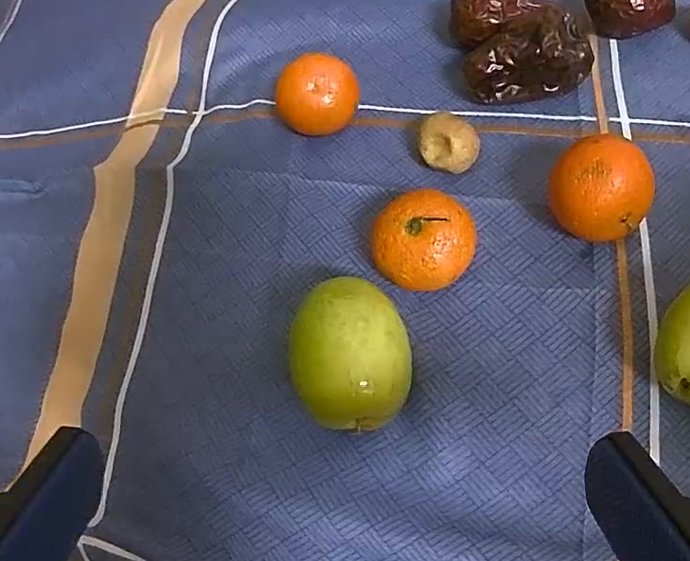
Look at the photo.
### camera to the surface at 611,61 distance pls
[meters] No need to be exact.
0.23 m

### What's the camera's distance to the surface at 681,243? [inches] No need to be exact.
7 in

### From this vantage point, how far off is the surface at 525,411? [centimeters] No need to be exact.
18 cm

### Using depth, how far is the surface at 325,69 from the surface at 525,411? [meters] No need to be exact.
0.15 m

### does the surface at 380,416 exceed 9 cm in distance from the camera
yes

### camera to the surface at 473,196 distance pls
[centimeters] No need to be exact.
22 cm

